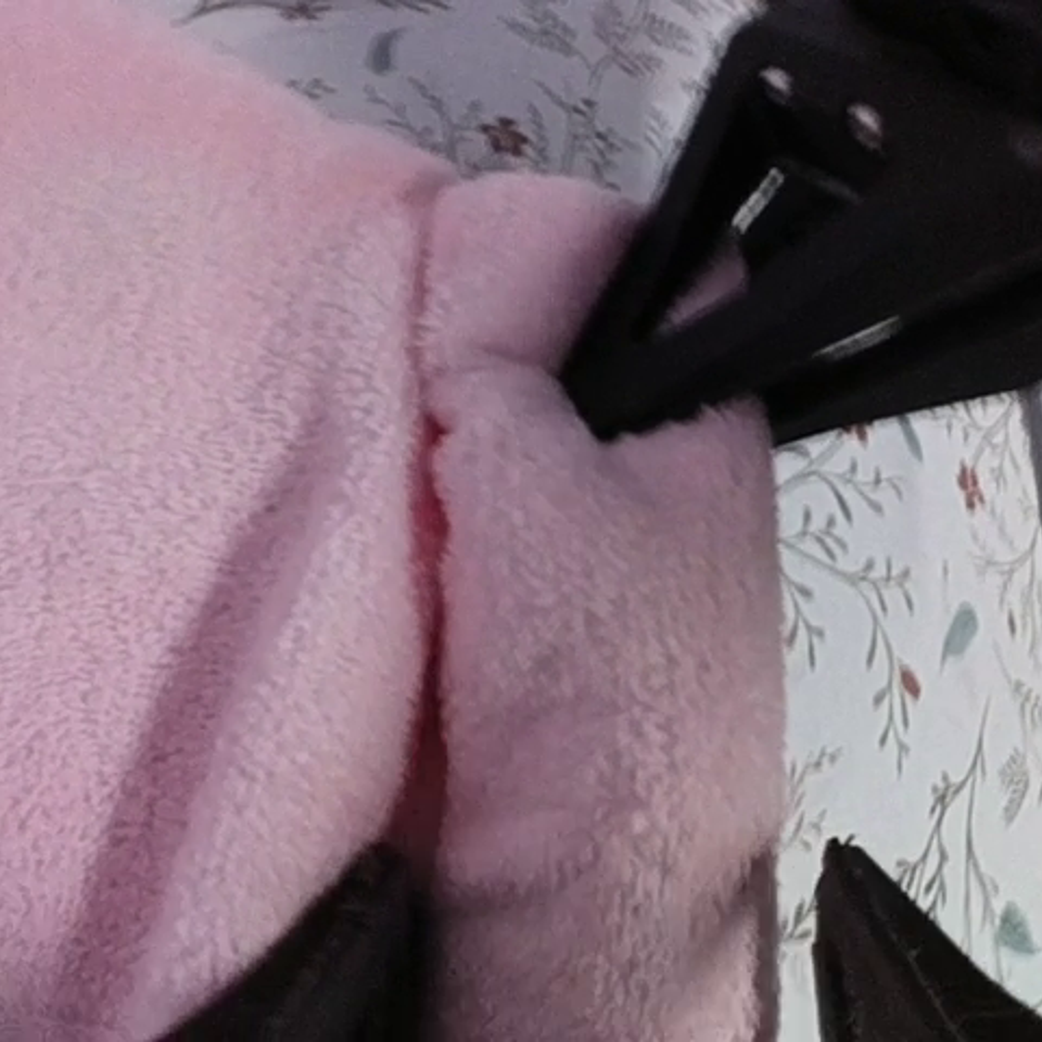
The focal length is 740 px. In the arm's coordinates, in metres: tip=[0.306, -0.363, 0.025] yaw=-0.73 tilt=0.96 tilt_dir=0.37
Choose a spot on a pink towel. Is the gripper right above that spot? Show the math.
Pink towel: pixel (218, 565)
Spot straight below the gripper: (617, 884)
Offset right in the image ≈ -0.056 m
Offset up in the image ≈ 0.041 m
Image right, in the arm's axes = (cos(yaw), sin(yaw)) = (cos(-0.73), sin(-0.73)) = (0.745, -0.667)
Image up, in the arm's axes = (-sin(yaw), cos(yaw)) = (0.667, 0.745)
Move = offset right · image right + offset up · image up = -0.056 · (0.745, -0.667) + 0.041 · (0.667, 0.745) = (-0.014, 0.068) m
New position = tip + move = (0.306, -0.363) + (-0.014, 0.068) = (0.292, -0.295) m
Distance to move = √((-0.014)² + 0.068²) = 0.069 m
Lined up (within 0.02 m)? 0.069 ≥ 0.02, so no
